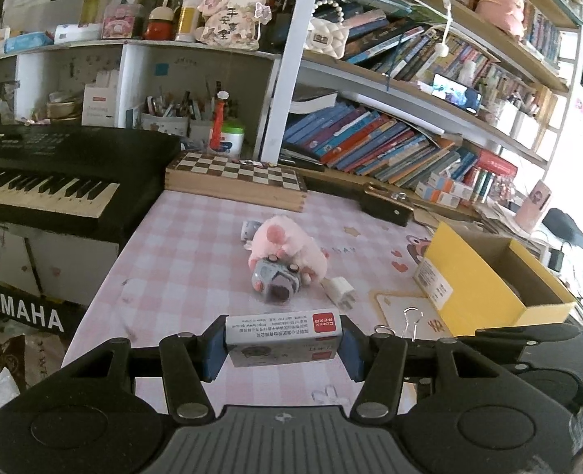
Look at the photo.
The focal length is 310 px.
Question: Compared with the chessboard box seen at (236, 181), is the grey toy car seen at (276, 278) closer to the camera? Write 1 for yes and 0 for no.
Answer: 1

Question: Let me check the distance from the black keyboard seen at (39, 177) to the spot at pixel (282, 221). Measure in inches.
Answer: 20.9 in

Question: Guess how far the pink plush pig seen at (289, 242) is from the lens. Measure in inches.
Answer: 15.5 in

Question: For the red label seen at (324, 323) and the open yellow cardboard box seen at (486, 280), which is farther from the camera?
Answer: The open yellow cardboard box

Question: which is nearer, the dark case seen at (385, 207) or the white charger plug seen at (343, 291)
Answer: The white charger plug

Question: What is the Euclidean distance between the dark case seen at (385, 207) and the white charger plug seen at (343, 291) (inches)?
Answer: 14.8 in

